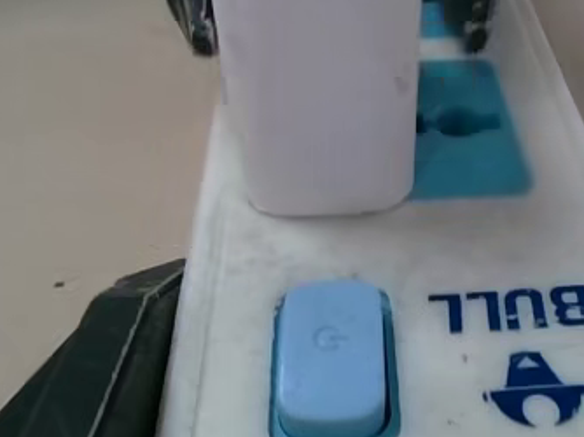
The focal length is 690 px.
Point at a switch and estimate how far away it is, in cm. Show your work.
Position in the image: (331, 359)
Endpoints: (273, 363), (387, 363)
Size in pixels = 387 - 273 = 114 px
Actual size ≈ 1.2 cm
Depth = focal length · actual size / size in pixels = 690 · 1.2 / 114 = 7.3 cm
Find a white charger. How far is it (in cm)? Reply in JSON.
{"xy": [312, 7], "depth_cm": 7.1}
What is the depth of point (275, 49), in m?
0.074
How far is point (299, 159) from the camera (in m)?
0.083
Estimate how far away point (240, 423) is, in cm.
6.9
